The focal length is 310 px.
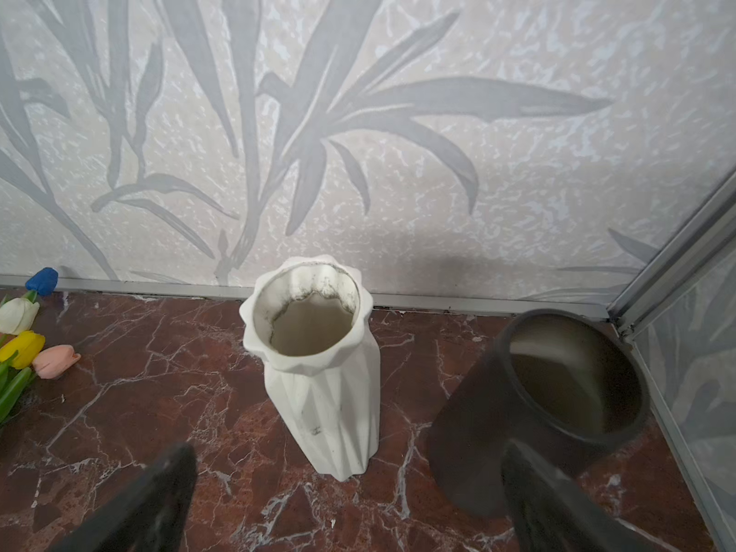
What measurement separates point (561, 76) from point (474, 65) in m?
0.074

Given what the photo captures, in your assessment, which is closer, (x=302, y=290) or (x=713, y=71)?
(x=302, y=290)

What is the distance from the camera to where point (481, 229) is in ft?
1.318

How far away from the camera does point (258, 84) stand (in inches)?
11.52

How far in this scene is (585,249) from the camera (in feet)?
1.351

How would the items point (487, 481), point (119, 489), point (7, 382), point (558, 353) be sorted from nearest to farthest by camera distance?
point (558, 353), point (487, 481), point (119, 489), point (7, 382)

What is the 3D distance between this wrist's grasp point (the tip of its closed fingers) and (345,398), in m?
0.088

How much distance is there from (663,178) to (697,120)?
0.055 metres

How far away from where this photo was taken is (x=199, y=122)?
321 millimetres

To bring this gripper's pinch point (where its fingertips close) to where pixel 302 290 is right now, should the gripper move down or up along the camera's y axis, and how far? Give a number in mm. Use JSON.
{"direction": "up", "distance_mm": 43}

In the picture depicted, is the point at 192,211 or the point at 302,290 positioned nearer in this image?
the point at 302,290

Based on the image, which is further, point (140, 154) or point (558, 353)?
point (140, 154)

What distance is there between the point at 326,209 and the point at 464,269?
21.0cm

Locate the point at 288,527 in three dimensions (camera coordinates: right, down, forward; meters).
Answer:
(-0.080, 0.232, 0.299)

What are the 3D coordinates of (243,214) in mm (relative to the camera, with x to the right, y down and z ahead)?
(-169, -77, 405)

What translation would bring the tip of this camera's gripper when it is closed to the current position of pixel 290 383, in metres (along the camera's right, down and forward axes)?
(-0.035, 0.004, 0.074)

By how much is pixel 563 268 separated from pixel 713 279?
5.28 inches

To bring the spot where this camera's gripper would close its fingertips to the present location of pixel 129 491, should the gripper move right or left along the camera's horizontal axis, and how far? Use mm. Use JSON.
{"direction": "left", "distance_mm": 47}

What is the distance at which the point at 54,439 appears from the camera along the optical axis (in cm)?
34.5

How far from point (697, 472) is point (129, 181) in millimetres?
713

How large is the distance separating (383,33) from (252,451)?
0.408m

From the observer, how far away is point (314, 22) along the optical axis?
257mm

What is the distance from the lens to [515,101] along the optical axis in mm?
295

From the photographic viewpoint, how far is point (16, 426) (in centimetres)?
35.2

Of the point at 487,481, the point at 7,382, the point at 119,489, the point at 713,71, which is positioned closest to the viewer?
the point at 487,481

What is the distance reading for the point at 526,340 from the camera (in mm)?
206

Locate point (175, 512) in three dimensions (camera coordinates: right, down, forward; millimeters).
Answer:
(-52, 59, 79)
